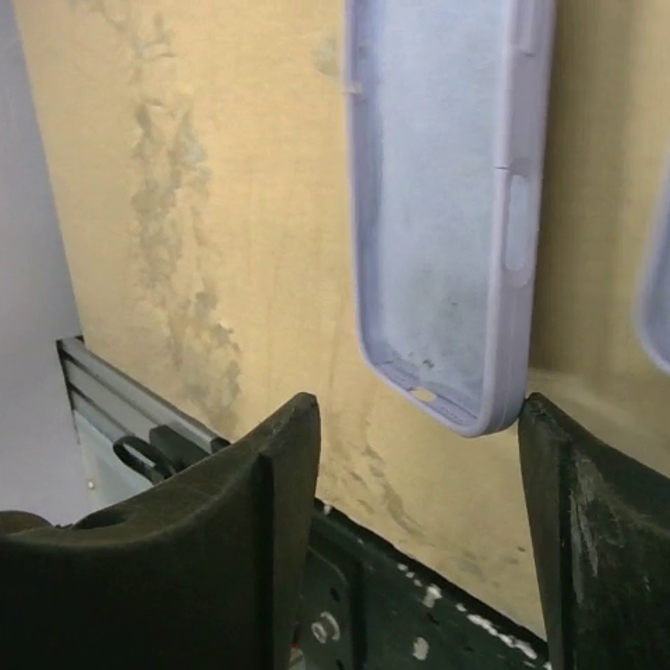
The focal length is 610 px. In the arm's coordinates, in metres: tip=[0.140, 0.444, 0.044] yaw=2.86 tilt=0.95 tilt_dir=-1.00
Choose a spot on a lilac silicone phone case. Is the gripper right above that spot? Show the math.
Lilac silicone phone case: at (445, 56)
Spot straight below the gripper: (483, 381)
Gap right in the image ~ -0.022 m
Gap up in the image ~ 0.083 m
Image right, in the arm's axes = (cos(yaw), sin(yaw)) = (cos(2.86), sin(2.86)) = (-0.961, 0.278)
Image up, in the arm's axes = (-sin(yaw), cos(yaw)) = (-0.278, -0.961)
Move = gap right * image right + gap up * image up = -0.022 * (-0.961, 0.278) + 0.083 * (-0.278, -0.961) = (-0.002, -0.086) m
Goal = tip + move = (0.140, 0.444) + (-0.002, -0.086) = (0.138, 0.358) m
Distance to move = sqrt((-0.002)**2 + (-0.086)**2) = 0.086 m
Lined up (within 0.02 m)? 0.086 >= 0.02, so no
